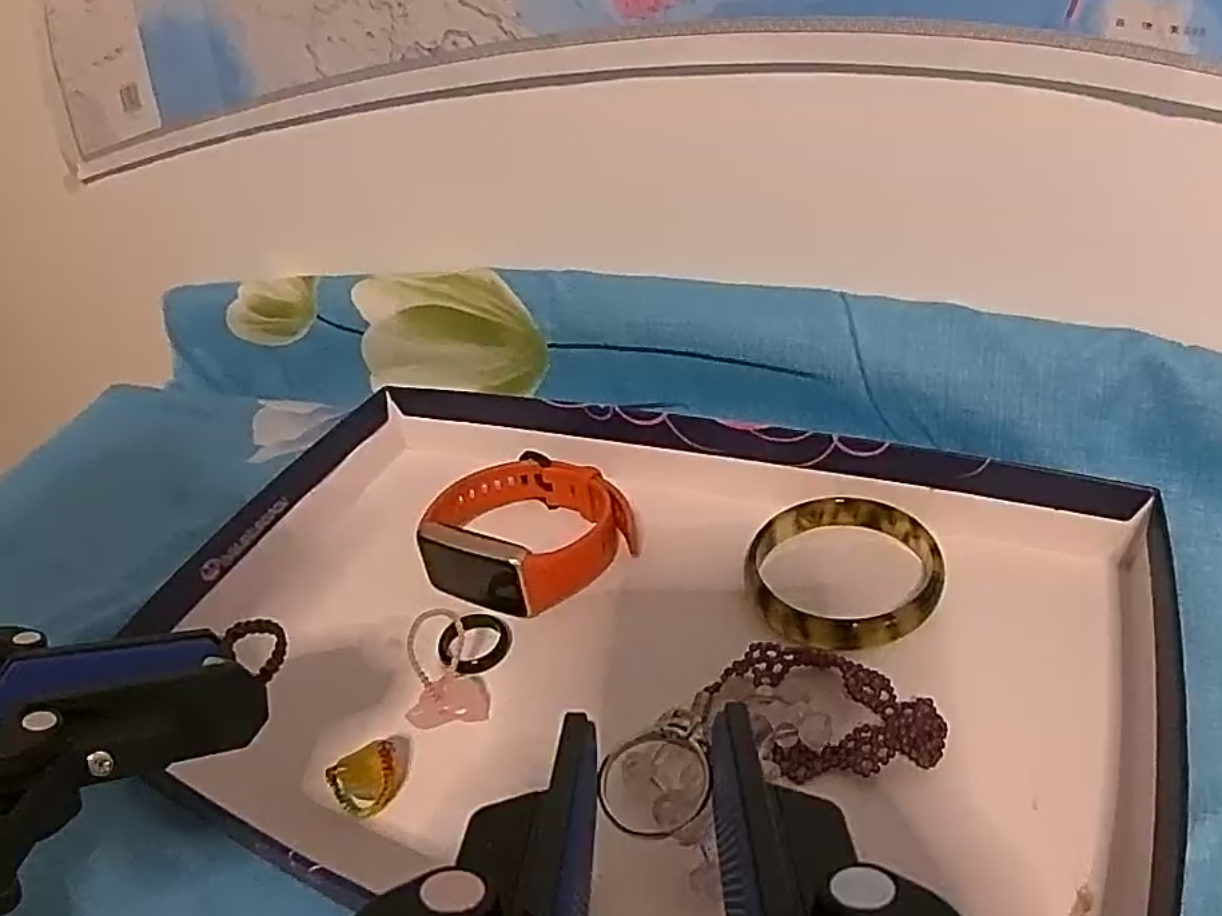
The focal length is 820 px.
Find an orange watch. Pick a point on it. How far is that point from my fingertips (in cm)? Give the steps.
Where the fingertips would meet: pixel (655, 761), depth: about 12.9 cm
Orange watch: pixel (469, 566), depth: about 24.9 cm
Forward = object depth - fingertip depth = 24.9 - 12.9 = 12.0 cm
Right of the fingertips: about -5.6 cm
Down from the fingertips: about -2.7 cm
Straight-line distance = sqrt(forward^2 + right^2 + down^2) = sqrt(12.0^2 + (-5.6)^2 + (-2.7)^2) = 13.5 cm
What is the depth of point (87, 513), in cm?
34.5
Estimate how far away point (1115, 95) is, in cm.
22.3
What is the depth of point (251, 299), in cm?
44.7
